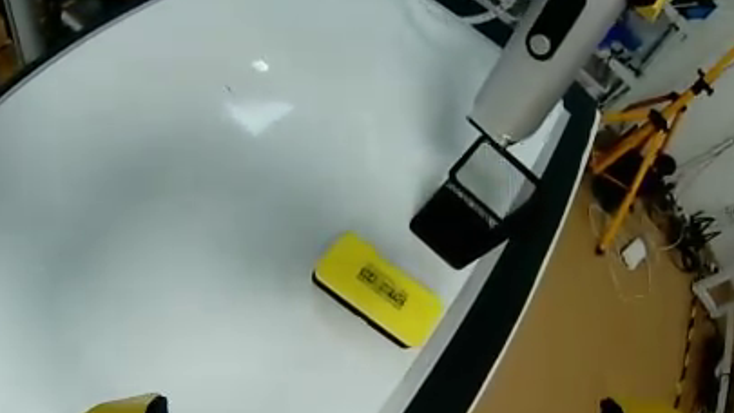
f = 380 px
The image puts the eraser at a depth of 32 centimeters.
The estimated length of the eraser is 11 centimeters.
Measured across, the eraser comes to 5 centimeters.
